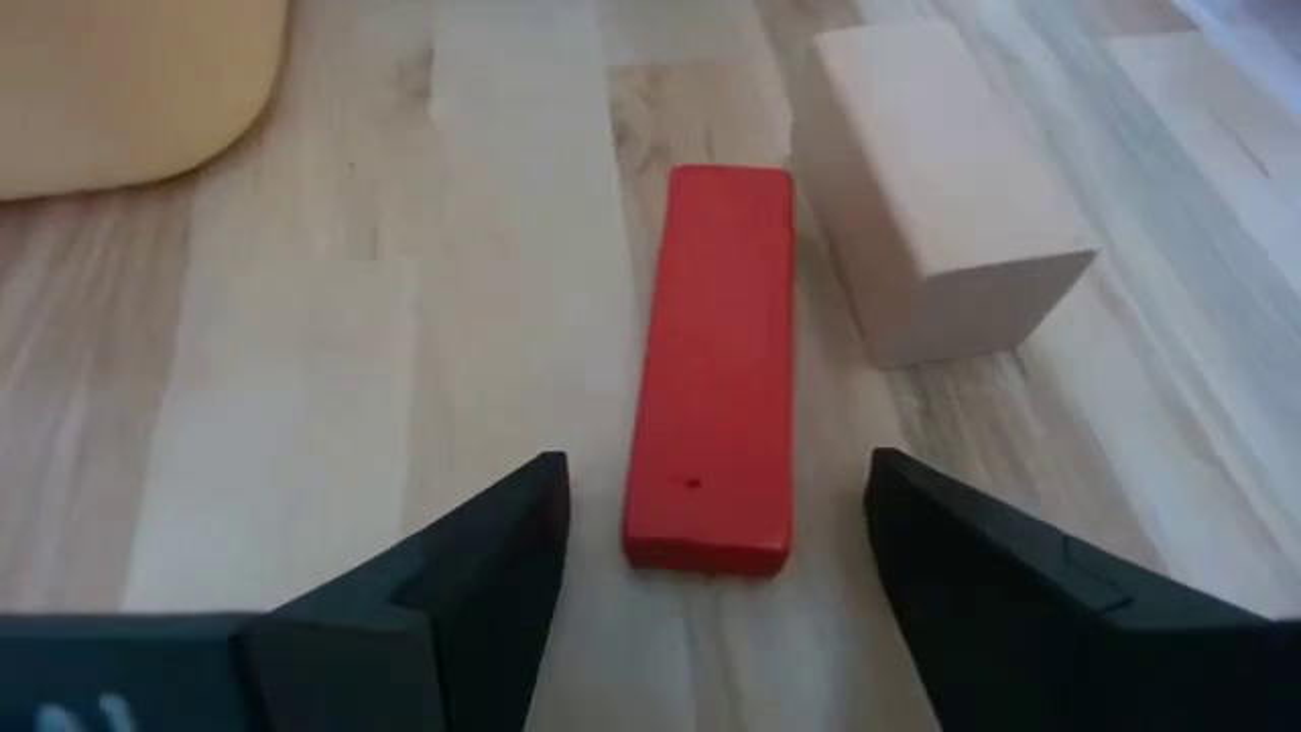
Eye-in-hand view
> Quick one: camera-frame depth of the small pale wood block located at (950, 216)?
9.7 cm
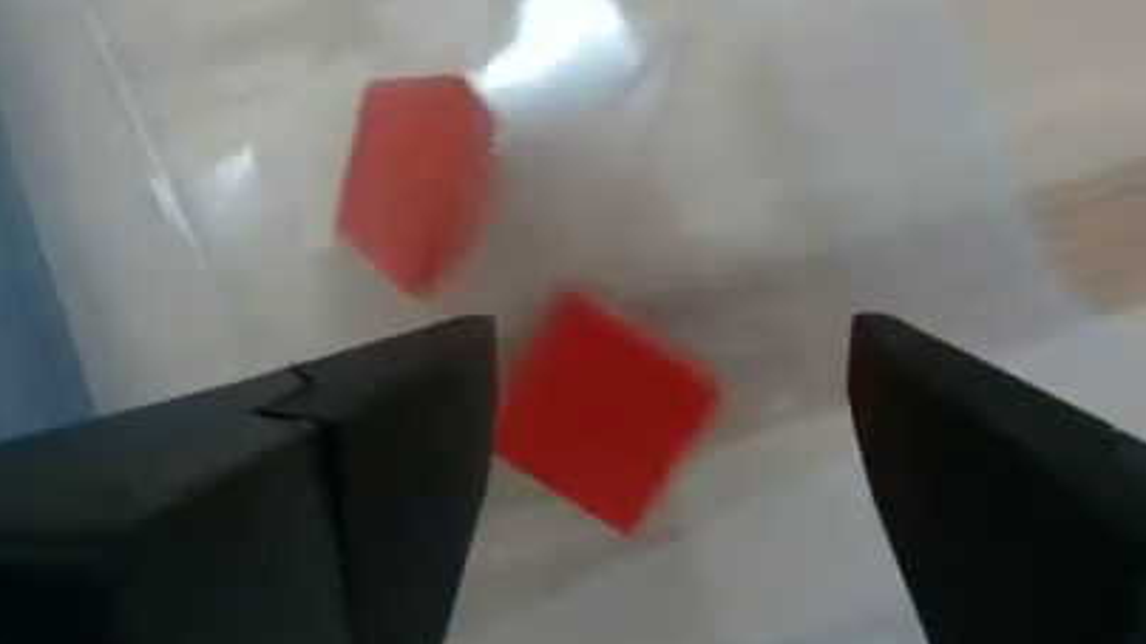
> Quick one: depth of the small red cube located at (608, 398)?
15.0 cm
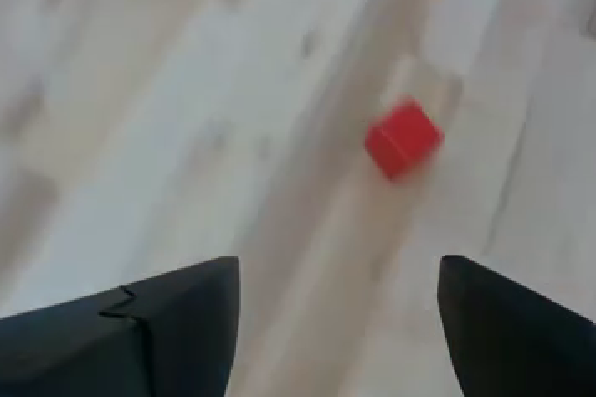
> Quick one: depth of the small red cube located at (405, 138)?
29.7 cm
